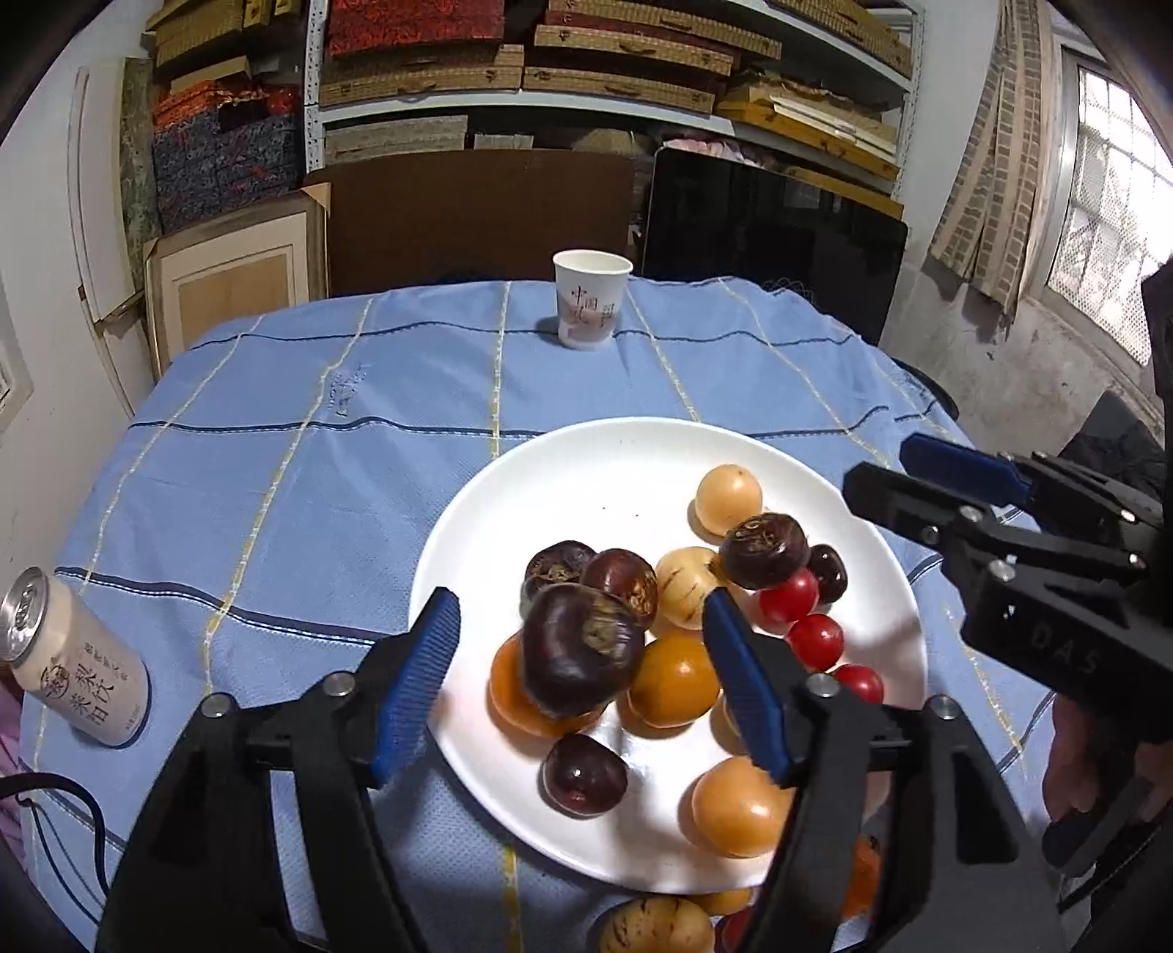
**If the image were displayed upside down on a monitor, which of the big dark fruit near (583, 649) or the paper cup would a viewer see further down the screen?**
the paper cup

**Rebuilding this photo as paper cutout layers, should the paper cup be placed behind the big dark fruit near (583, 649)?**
yes

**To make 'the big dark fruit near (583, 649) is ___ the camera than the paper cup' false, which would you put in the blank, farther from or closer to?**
farther from

